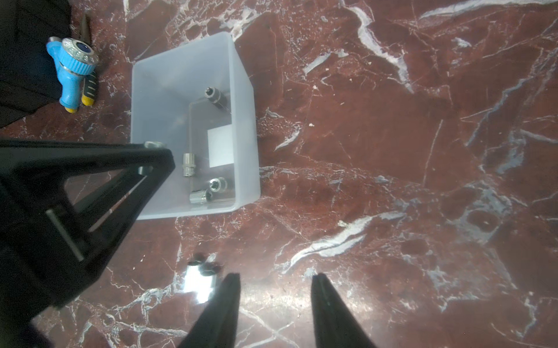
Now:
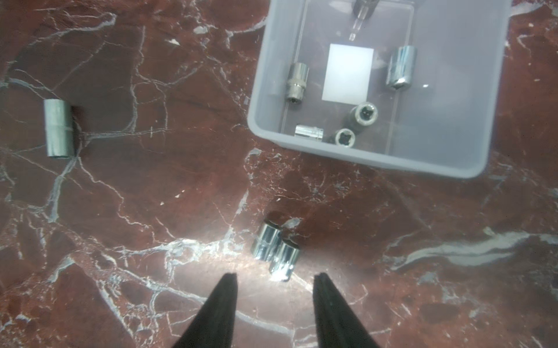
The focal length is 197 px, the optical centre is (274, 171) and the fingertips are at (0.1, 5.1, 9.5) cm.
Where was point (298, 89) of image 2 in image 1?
[189, 169]
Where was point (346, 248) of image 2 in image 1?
[248, 266]
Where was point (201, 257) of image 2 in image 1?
[162, 300]
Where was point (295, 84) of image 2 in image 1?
[186, 167]
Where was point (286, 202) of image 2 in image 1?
[205, 244]
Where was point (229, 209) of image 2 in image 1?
[172, 260]
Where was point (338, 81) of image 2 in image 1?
[217, 151]
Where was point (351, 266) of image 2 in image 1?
[255, 279]
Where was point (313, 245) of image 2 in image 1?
[227, 270]
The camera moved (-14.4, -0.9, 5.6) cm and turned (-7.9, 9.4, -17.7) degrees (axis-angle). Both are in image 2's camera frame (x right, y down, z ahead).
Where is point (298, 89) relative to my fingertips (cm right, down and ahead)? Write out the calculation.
In image 1: (189, 169)
Lens distortion: small
Corrected for the turn = (189, 169) rotated by (7.9, -9.4, 17.7) degrees = (155, 106)
Shift in x = 155 − 298 = -143 px
Pixels from centre = 155 − 274 = -119 px
Depth = (focal length × move right − pixels from centre × move ahead) ÷ shift = (197 × (-14.4) − (-119) × 5.6) ÷ (-143) = (-2836.8 − (-666.4)) ÷ (-143) = -2170.4 ÷ (-143) = 15.2 cm
Right of the camera ≈ 1.9 cm
Down from the camera ≈ -5.9 cm
From the fingertips = (right, down, depth) − fingertips = (1.9, -5.9, 15.2) − (0.1, 5.1, 9.5) = (1.8, -11.0, 5.7) cm
If I closed now, would that point be between the fingertips? no
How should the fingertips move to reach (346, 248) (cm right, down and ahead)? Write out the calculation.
In image 1: (248, 266)
Lens distortion: small
Corrected for the turn = (248, 266) rotated by (7.9, -9.4, 17.7) degrees = (193, 221)
Shift in x = 193 − 346 = -153 px
Pixels from centre = 193 − 274 = -81 px
Depth = (focal length × move right − pixels from centre × move ahead) ÷ shift = (197 × (-14.4) − (-81) × 5.6) ÷ (-153) = (-2836.8 − (-453.6)) ÷ (-153) = -2383.2 ÷ (-153) = 15.6 cm
Right of the camera ≈ 5.7 cm
Down from the camera ≈ 5.7 cm
From the fingertips = (right, down, depth) − fingertips = (5.7, 5.7, 15.6) − (0.1, 5.1, 9.5) = (5.6, 0.6, 6.1) cm
If I closed now, would that point be between the fingertips? no
